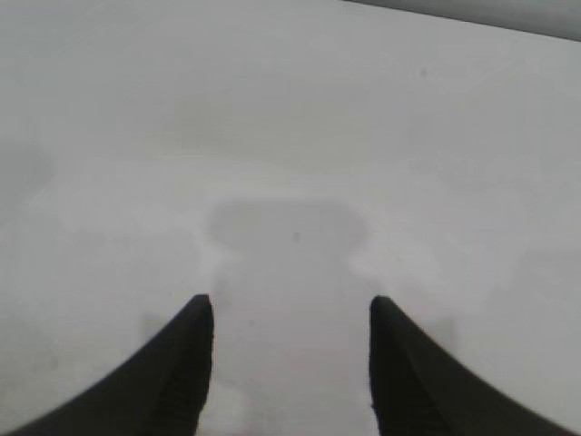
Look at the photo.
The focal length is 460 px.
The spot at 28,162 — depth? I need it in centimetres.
It's about 23.4 centimetres away.
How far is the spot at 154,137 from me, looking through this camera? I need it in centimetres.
Close to 23.5 centimetres.
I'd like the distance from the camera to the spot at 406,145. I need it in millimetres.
About 233 millimetres.
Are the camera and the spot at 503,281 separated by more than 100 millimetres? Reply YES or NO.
YES
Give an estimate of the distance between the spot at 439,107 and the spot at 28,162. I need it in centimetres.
20.7 centimetres
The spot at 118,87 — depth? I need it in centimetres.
It's roughly 23.8 centimetres from the lens.
